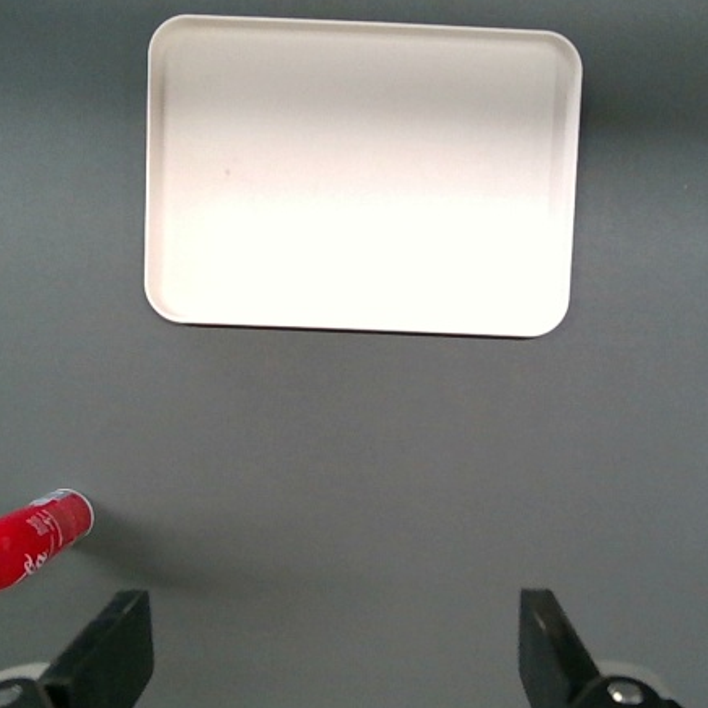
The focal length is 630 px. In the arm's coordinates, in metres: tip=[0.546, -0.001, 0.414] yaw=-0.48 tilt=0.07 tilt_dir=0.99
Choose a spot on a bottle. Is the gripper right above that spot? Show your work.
Bottle: pixel (12, 546)
Going straight down, the gripper lands at: (357, 416)
Error right in the picture ≈ -0.261 m
Error up in the picture ≈ -0.083 m
Picture right, in the arm's axes = (cos(yaw), sin(yaw)) = (cos(-0.48), sin(-0.48)) = (0.887, -0.462)
Picture up, in the arm's axes = (-sin(yaw), cos(yaw)) = (0.462, 0.887)
Move = error right * picture right + error up * picture up = -0.261 * (0.887, -0.462) + (-0.083) * (0.462, 0.887) = (-0.270, 0.047) m
Goal = tip + move = (0.546, -0.001) + (-0.270, 0.047) = (0.276, 0.046) m
Distance to move = sqrt((-0.270)^2 + 0.047^2) = 0.274 m
Lined up (within 0.02 m)? 0.274 >= 0.02, so no
